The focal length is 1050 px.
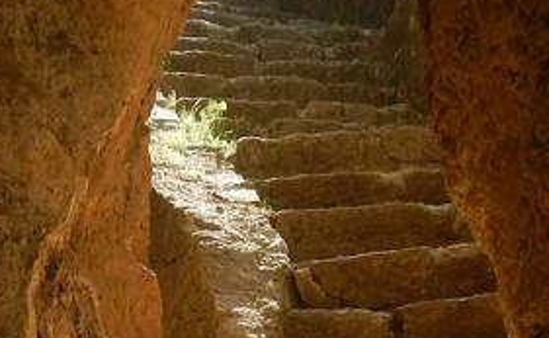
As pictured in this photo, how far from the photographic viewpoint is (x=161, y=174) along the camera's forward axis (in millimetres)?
5508

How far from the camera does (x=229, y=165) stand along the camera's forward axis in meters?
6.12

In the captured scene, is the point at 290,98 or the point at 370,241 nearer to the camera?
the point at 370,241

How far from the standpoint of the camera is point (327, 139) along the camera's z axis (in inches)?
248

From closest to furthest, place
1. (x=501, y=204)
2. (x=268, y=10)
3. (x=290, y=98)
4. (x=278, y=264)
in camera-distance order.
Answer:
(x=501, y=204), (x=278, y=264), (x=290, y=98), (x=268, y=10)

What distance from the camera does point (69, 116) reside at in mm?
2378

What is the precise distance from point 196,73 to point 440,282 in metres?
3.24

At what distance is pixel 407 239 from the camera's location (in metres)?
5.48

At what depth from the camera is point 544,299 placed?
1.91 metres

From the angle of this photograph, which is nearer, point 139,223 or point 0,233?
point 0,233

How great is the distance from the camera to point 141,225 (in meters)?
3.59

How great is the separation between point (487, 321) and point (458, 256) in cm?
41

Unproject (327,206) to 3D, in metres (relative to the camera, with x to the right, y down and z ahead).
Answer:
(0.30, 0.21, 5.88)

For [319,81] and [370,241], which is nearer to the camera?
[370,241]

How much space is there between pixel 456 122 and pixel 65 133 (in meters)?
0.86

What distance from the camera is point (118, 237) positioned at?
3.33 metres

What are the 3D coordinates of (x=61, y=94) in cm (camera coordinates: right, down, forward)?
(-48, -17, 236)

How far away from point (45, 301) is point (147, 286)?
3.99 feet

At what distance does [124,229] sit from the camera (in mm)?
3379

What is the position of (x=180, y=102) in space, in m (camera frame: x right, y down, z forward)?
(-0.62, -0.44, 6.95)

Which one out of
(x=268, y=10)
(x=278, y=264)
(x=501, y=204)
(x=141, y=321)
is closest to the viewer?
(x=501, y=204)

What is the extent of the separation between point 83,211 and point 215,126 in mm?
3918

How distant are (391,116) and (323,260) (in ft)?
7.00
